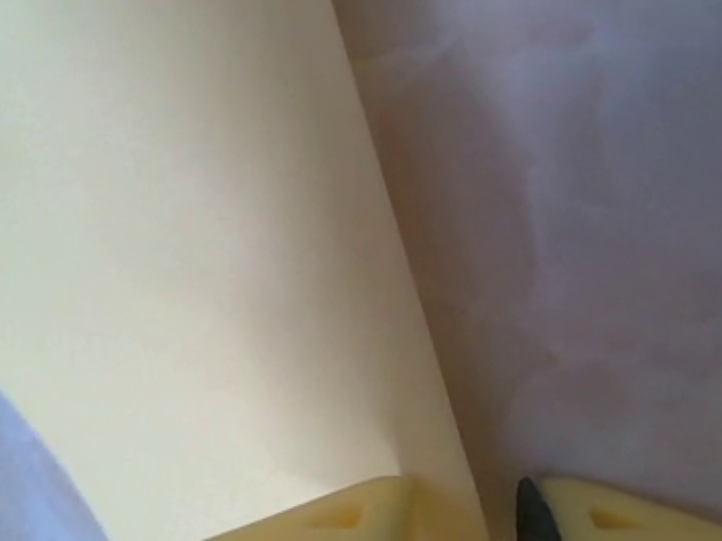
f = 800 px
Between the point at (424,537) and the point at (588,143), which is further from where the shot was taken?
A: the point at (588,143)
B: the point at (424,537)
=> B
How long would a straight line from the point at (588,143) to the point at (289,393) be?
A: 2.8 cm
B: 5.8 cm
=> B
Based on this photo, what's the distance between the point at (135,403) and the point at (263,53)?
A: 4.2 cm
B: 12.3 cm
C: 7.2 cm
=> C
How far from the camera would you say the point at (401,297) is?
A: 9.4 cm
B: 6.6 cm
=> A
What's the distance from my viewpoint to the point at (135,403)?
A: 4.9 cm
B: 14.2 cm
C: 2.9 cm
D: 8.3 cm
=> B
